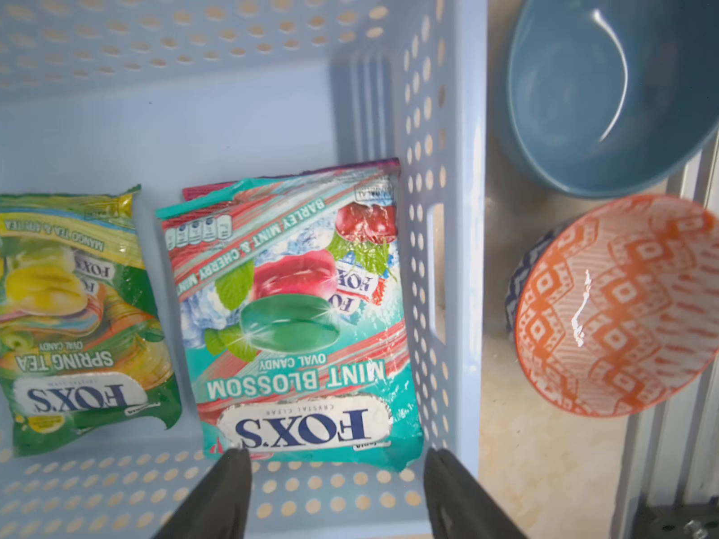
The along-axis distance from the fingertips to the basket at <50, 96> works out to 142 millimetres.
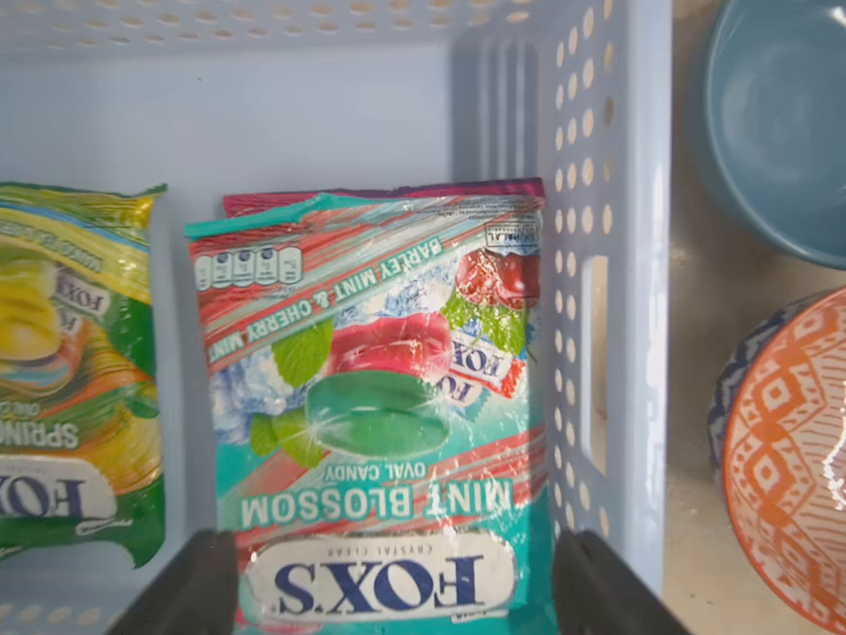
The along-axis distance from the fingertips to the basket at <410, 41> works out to 163 millimetres.
